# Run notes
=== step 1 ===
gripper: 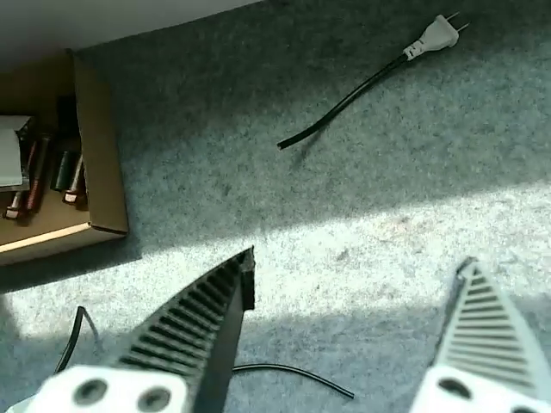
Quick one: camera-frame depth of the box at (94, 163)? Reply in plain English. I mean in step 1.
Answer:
0.299 m, roughly.
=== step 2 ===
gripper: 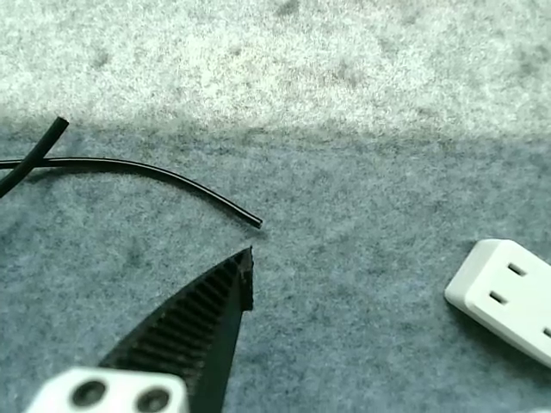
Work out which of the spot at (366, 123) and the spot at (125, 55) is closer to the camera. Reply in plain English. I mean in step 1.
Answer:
That would be the spot at (366, 123).
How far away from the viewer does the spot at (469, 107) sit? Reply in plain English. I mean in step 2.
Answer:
I'd say 0.161 m.
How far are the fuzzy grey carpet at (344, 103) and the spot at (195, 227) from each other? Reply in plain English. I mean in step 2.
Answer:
Straight line: 0.081 m.
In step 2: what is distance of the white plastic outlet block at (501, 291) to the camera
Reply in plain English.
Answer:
The camera is 0.134 m from the white plastic outlet block at (501, 291).
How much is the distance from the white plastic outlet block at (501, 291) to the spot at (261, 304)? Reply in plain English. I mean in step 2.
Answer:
Roughly 0.086 m in a straight line.
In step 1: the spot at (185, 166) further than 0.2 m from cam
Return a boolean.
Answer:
true
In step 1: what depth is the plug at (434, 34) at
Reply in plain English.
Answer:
Somewhere near 0.288 m.
